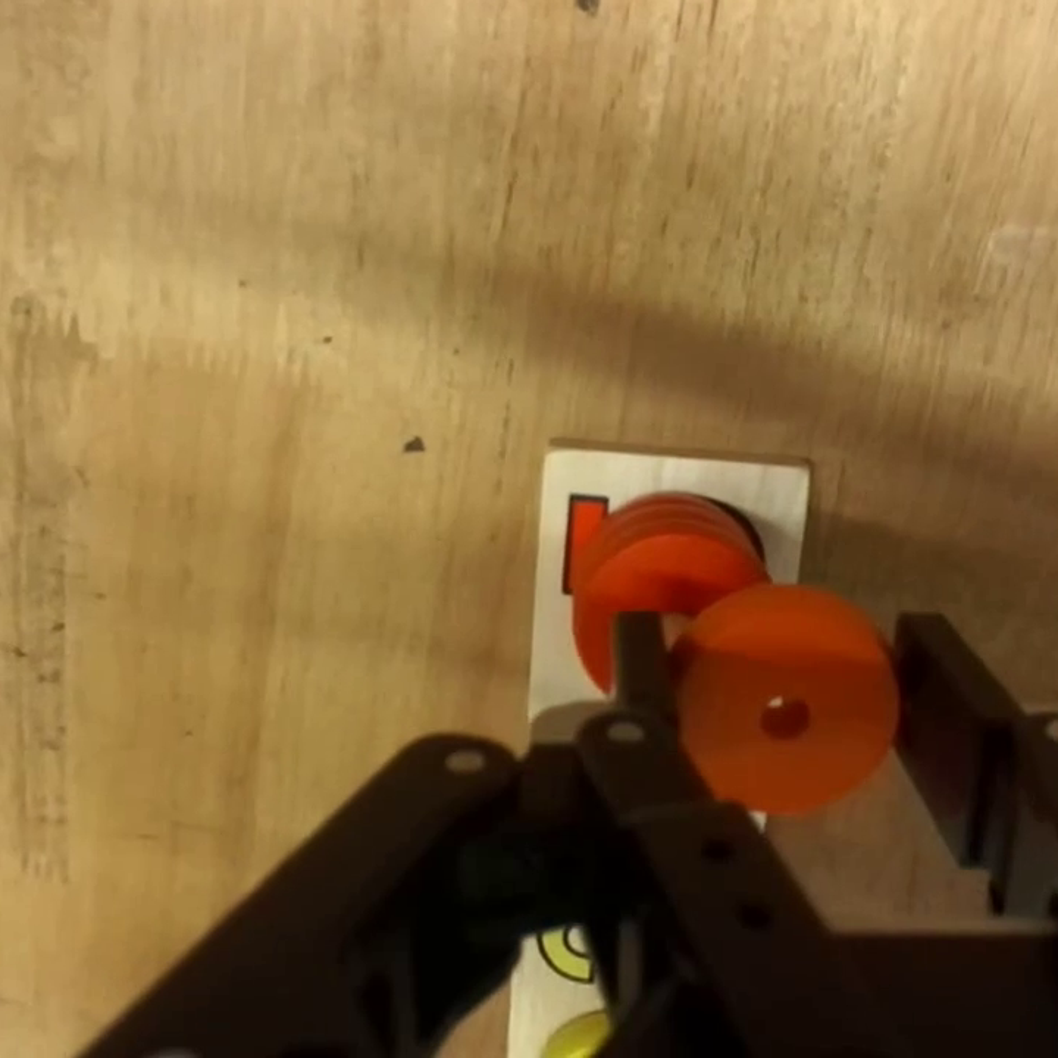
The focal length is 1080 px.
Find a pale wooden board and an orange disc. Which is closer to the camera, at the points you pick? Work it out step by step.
Pale wooden board: at (619, 475), depth ≈ 22.4 cm
Orange disc: at (782, 659), depth ≈ 15.7 cm
Comparison: 15.7 < 22.4
Answer: orange disc
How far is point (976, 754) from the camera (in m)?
0.14
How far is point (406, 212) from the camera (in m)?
0.21
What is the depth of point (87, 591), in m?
0.24
